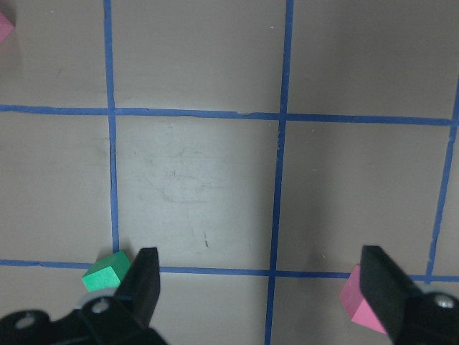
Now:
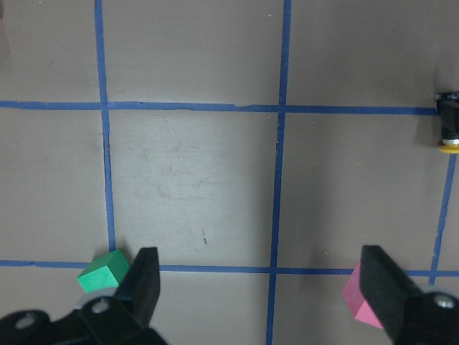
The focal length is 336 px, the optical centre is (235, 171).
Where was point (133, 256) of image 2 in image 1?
[134, 257]
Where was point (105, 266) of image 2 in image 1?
[109, 266]
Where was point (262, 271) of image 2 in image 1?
[262, 274]
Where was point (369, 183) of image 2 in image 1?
[366, 190]
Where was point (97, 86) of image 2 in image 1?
[105, 92]
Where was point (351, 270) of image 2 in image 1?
[349, 274]
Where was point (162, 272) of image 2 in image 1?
[163, 273]
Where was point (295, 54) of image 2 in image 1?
[296, 65]
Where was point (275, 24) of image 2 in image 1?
[277, 35]
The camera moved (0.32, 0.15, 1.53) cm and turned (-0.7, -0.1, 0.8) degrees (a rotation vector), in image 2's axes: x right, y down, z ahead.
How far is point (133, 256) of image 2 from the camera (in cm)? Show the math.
Match in image 1: (134, 257)
Lens distortion: small
Without the rotation = (134, 257) rotated by (0.7, 0.1, -0.8) degrees = (136, 254)
Disparity in x = 136 - 133 = 3 px, too small to triangulate
Depth ≈ 50.0 cm
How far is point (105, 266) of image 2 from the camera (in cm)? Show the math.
Match in image 1: (109, 266)
Lens distortion: small
Without the rotation = (109, 266) rotated by (0.7, 0.1, -0.8) degrees = (111, 263)
Disparity in x = 111 - 105 = 6 px, too small to triangulate
Depth ≈ 45.6 cm
